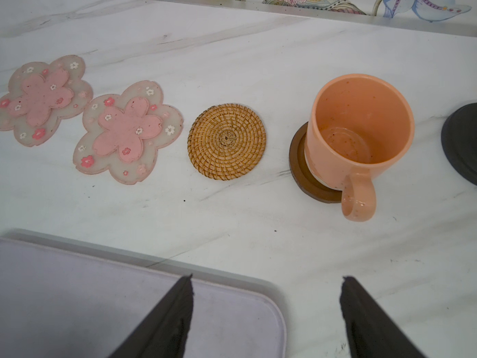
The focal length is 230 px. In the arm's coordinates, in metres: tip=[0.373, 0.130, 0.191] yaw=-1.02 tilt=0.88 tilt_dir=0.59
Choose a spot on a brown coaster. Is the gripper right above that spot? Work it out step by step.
Brown coaster: pixel (304, 175)
Going straight down, the gripper lands at: (274, 281)
Offset right in the picture ~ 0.038 m
Offset up in the picture ~ 0.110 m
Picture right, in the arm's axes = (cos(yaw), sin(yaw)) = (cos(-1.02), sin(-1.02)) = (0.523, -0.852)
Picture up, in the arm's axes = (-sin(yaw), cos(yaw)) = (0.852, 0.523)
Move = offset right * picture right + offset up * picture up = 0.038 * (0.523, -0.852) + 0.110 * (0.852, 0.523) = (0.114, 0.025) m
Goal = tip + move = (0.373, 0.130) + (0.114, 0.025) = (0.487, 0.155) m
Length of the move = sqrt(0.114**2 + 0.025**2) = 0.117 m
Lined up (within 0.02 m)? 0.117 >= 0.02, so no
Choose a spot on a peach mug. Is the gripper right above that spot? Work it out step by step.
Peach mug: pixel (359, 133)
Going straight down, the gripper lands at: (274, 281)
Offset right in the picture ~ 0.106 m
Offset up in the picture ~ 0.154 m
Picture right, in the arm's axes = (cos(yaw), sin(yaw)) = (cos(-1.02), sin(-1.02)) = (0.523, -0.852)
Picture up, in the arm's axes = (-sin(yaw), cos(yaw)) = (0.852, 0.523)
Move = offset right * picture right + offset up * picture up = 0.106 * (0.523, -0.852) + 0.154 * (0.852, 0.523) = (0.187, -0.010) m
Goal = tip + move = (0.373, 0.130) + (0.187, -0.010) = (0.560, 0.120) m
Length of the move = sqrt(0.187**2 + (-0.010)**2) = 0.187 m
Lined up (within 0.02 m)? 0.187 >= 0.02, so no
